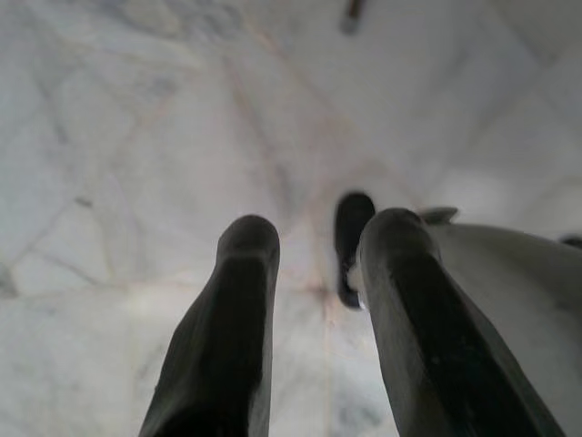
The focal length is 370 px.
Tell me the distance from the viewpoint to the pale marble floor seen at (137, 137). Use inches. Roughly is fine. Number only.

24

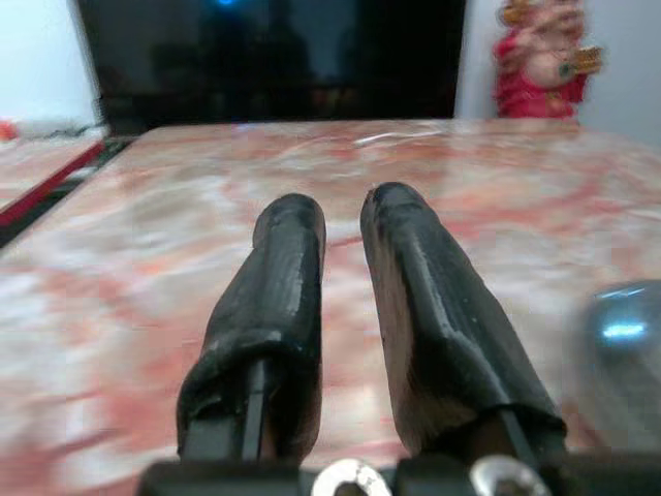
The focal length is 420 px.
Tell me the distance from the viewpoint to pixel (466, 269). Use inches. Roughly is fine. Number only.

3

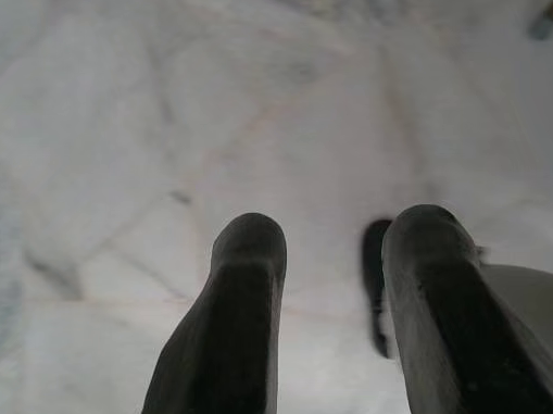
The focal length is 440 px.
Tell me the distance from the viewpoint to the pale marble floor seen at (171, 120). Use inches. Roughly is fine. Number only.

25

